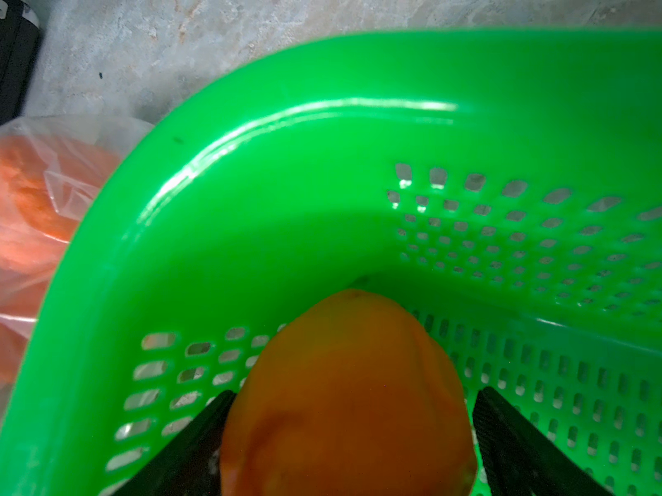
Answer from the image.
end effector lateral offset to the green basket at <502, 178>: Right: 1.2 inches.
